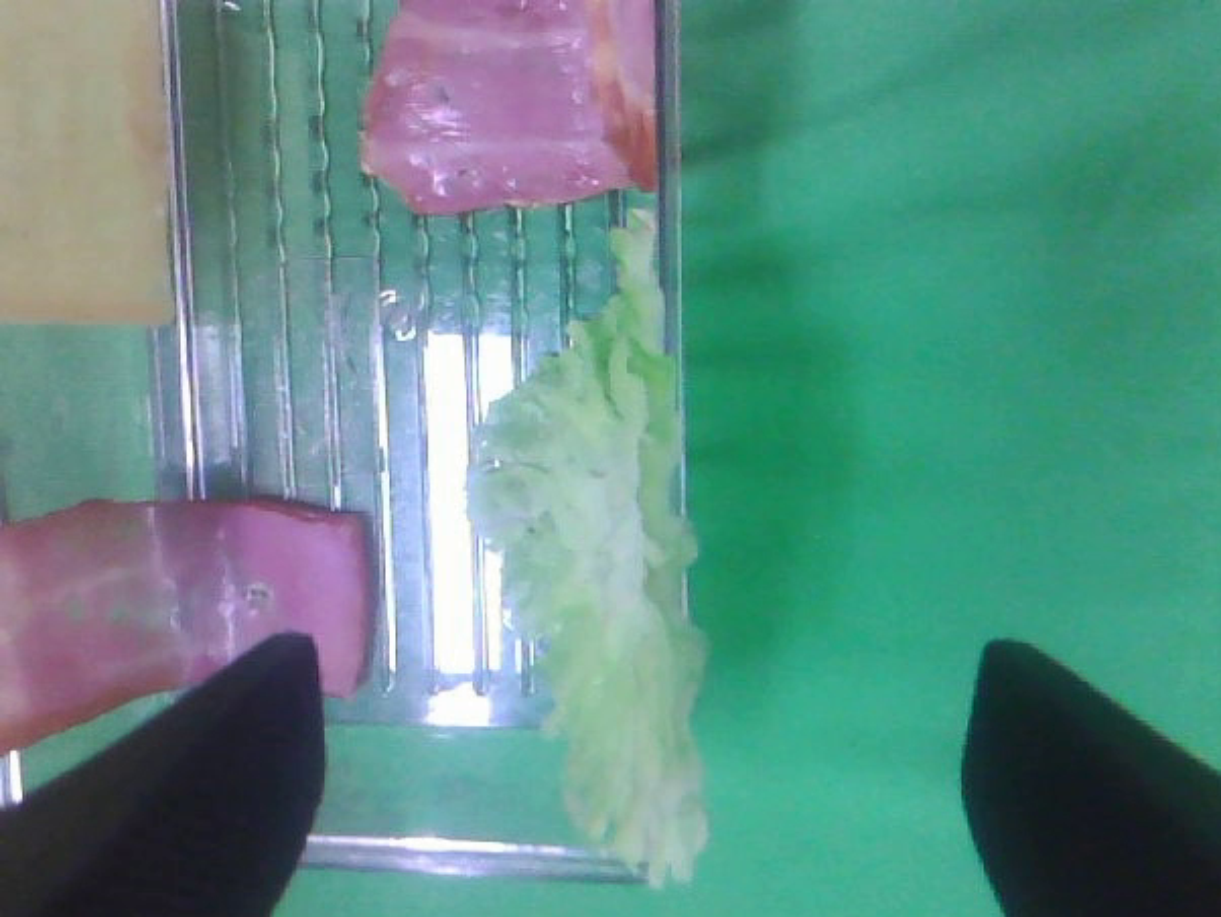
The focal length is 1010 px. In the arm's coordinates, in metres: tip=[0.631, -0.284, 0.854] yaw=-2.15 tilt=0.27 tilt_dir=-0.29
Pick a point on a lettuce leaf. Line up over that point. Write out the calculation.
Lettuce leaf: at (575, 465)
Going straight down, the gripper lands at: (673, 544)
Error right in the picture ≈ -0.023 m
Error up in the picture ≈ 0.016 m
Picture right, in the arm's axes = (cos(yaw), sin(yaw)) = (cos(-2.15), sin(-2.15)) = (-0.547, -0.837)
Picture up, in the arm's axes = (-sin(yaw), cos(yaw)) = (0.837, -0.547)
Move = error right × picture right + error up × picture up = -0.023 × (-0.547, -0.837) + 0.016 × (0.837, -0.547) = (0.026, 0.010) m
Target = tip + move = (0.631, -0.284) + (0.026, 0.010) = (0.657, -0.274) m
Distance to move = √(0.026² + 0.010²) = 0.028 m
Lined up to begin with (within 0.02 m)? 0.028 ≥ 0.02, so no
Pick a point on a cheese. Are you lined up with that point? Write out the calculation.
Cheese: at (84, 96)
Going straight down, the gripper lands at: (673, 544)
Error right in the picture ≈ -0.120 m
Error up in the picture ≈ 0.091 m
Picture right, in the arm's axes = (cos(yaw), sin(yaw)) = (cos(-2.15), sin(-2.15)) = (-0.547, -0.837)
Picture up, in the arm's axes = (-sin(yaw), cos(yaw)) = (0.837, -0.547)
Move = error right × picture right + error up × picture up = -0.120 × (-0.547, -0.837) + 0.091 × (0.837, -0.547) = (0.142, 0.051) m
Target = tip + move = (0.631, -0.284) + (0.142, 0.051) = (0.773, -0.233) m
Distance to move = √(0.142² + 0.051²) = 0.151 m
Lined up (within 0.02 m)? 0.151 ≥ 0.02, so no
